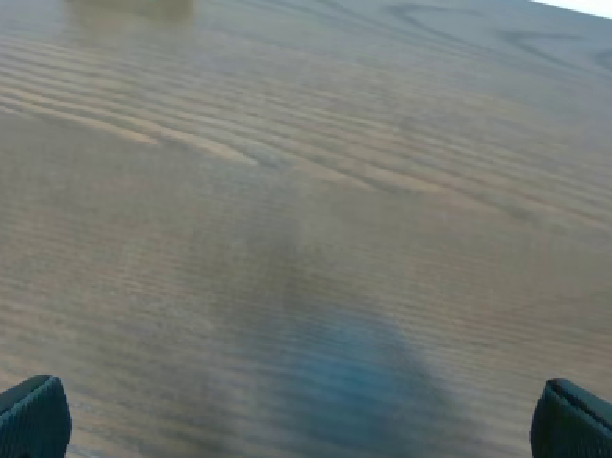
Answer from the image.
In terms of distance to the camera, between the spot at (518, 307) and the spot at (154, 60) the larger belongs to the spot at (154, 60).
Comparing the spot at (442, 132) with the spot at (124, 200), the object at greater depth is the spot at (442, 132).
The spot at (157, 75) has a depth from the camera of 35.3 cm.
